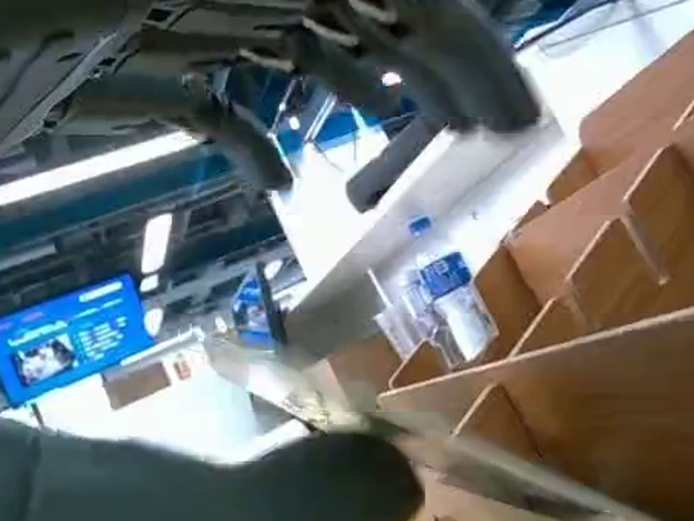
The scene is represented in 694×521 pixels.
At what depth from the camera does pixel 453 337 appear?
89.5cm

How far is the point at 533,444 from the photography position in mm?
135

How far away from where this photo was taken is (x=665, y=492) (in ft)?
0.343

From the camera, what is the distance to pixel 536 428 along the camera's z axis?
132 millimetres

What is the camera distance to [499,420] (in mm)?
136

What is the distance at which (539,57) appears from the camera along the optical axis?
1.488 feet

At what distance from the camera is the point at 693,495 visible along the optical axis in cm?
9.9

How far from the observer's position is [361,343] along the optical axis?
1.130 meters
